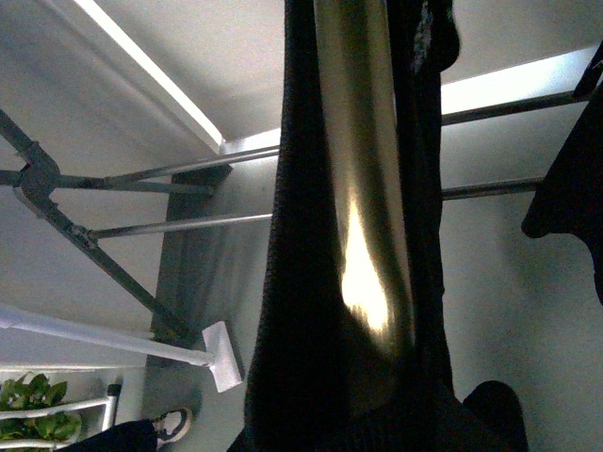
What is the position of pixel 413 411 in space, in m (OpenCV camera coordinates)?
(0.019, 0.031, 0.064)

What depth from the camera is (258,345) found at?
0.080 m

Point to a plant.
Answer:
(38, 405)

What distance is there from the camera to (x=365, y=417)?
74 millimetres

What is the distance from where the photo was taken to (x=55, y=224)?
38.51 inches

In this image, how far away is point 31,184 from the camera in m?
0.932

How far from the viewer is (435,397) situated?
2.61 inches

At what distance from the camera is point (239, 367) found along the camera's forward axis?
1.341m

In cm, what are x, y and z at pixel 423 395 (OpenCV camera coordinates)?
(2.2, 3.0, 6.7)

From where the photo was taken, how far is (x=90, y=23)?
1.058 m

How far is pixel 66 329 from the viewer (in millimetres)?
926

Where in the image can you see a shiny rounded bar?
(364, 187)
